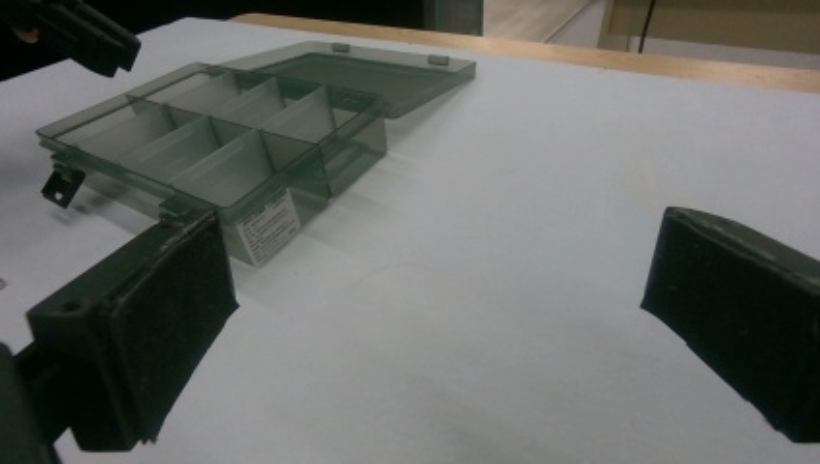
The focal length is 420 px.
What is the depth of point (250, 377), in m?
0.18
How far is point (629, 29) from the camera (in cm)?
135.2
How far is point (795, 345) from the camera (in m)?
0.06
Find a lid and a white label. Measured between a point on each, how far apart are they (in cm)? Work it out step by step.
Lid: at (409, 78), depth: about 38.8 cm
White label: at (269, 227), depth: about 21.9 cm
Gap across the image: about 15.7 cm
Depth gap = 38.8 - 21.9 = 16.9 cm
Total distance = sqrt(gap across the image^2 + depth gap^2) = sqrt(15.7^2 + 16.9^2) = 23.1 cm
